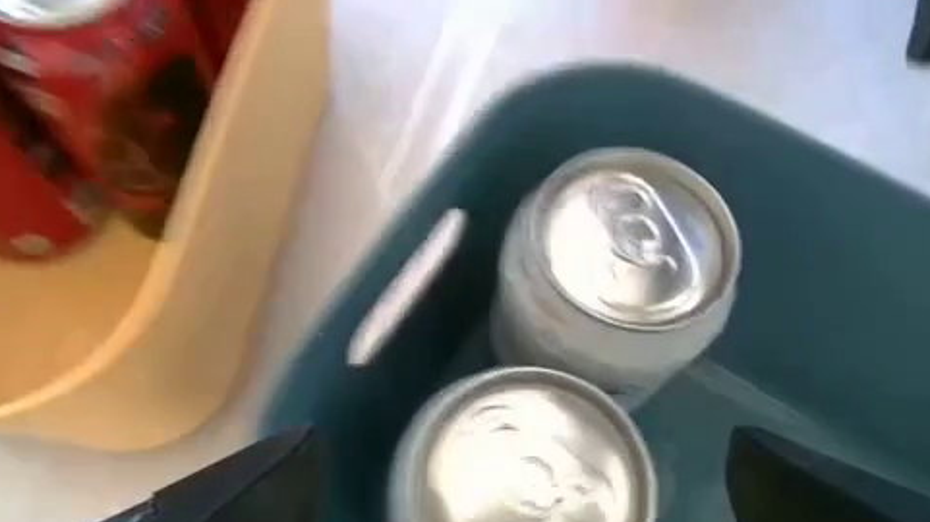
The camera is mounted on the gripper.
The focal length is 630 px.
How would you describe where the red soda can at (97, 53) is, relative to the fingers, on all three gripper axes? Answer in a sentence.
The move that takes the tool tip to the red soda can at (97, 53), in its own frame, is 0.12 meters to the left, 0.07 meters up and 0.11 meters forward.

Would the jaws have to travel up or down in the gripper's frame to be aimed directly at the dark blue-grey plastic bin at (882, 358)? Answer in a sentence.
For pointing at the dark blue-grey plastic bin at (882, 358), the required vertical shift in the gripper's frame is down.

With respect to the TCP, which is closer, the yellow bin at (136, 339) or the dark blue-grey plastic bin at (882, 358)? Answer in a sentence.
Of the yellow bin at (136, 339) and the dark blue-grey plastic bin at (882, 358), the manipulator's fingertips sit nearer to the yellow bin.

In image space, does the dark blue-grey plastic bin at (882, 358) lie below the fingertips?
No.

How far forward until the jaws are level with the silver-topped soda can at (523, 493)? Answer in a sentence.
The remaining forward travel before the fingers are even with the silver-topped soda can at (523, 493) is 0.02 meters.

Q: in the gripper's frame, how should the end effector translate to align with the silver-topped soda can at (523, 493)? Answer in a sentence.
To face the silver-topped soda can at (523, 493) head-on, the hand should translate 0.01 meters to the right and 0.02 meters down.

